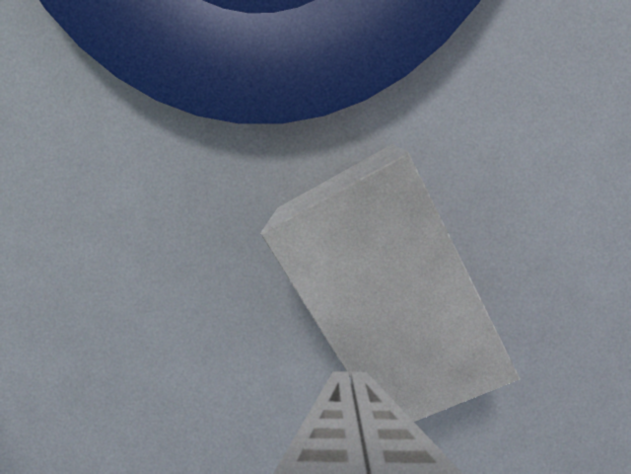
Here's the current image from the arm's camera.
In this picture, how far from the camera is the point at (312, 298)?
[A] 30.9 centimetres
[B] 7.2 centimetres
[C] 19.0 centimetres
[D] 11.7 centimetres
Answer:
[C]
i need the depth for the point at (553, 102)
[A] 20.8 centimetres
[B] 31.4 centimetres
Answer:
[A]
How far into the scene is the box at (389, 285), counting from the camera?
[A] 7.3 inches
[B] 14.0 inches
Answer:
[A]
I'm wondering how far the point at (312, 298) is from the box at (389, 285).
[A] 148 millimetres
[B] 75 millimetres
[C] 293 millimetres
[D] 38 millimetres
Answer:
[D]
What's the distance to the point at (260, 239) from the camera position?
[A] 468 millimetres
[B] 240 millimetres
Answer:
[B]
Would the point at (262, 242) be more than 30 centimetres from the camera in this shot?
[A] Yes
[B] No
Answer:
[B]
